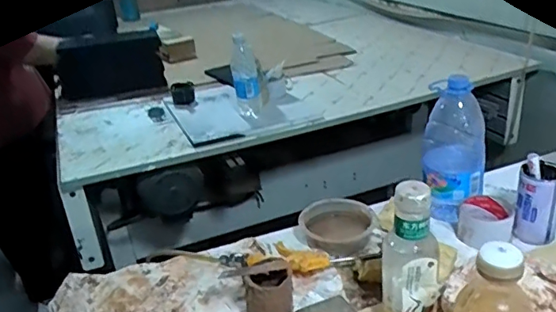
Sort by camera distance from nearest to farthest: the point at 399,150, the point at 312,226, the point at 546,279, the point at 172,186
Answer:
1. the point at 546,279
2. the point at 312,226
3. the point at 172,186
4. the point at 399,150

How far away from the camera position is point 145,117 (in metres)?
1.36

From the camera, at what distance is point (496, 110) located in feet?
5.18

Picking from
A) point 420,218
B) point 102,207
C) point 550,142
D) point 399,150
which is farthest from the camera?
point 399,150

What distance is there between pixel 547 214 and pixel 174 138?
790mm

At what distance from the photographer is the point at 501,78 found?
1513 mm

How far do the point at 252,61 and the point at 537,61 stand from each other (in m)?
0.84

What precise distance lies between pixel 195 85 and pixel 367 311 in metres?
0.89

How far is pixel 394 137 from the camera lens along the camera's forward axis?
194.6 centimetres

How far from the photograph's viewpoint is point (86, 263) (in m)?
1.20

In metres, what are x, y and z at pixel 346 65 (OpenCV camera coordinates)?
(0.218, -0.289, 1.661)

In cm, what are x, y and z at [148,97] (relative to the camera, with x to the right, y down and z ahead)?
(-35.8, -16.1, 144.4)

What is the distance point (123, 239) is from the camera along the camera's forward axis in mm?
1569

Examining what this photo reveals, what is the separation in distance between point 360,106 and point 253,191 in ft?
1.64

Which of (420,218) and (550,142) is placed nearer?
(420,218)

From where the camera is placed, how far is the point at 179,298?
0.77 m

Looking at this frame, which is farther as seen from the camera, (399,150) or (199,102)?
(399,150)

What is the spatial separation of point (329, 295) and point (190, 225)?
1.04 m

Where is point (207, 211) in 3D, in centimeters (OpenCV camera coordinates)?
(-22.9, 17.7, 168.3)

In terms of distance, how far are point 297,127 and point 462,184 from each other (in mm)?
498

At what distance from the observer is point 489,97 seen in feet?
5.18

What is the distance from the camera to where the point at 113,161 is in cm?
113.8

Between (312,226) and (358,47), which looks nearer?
(312,226)
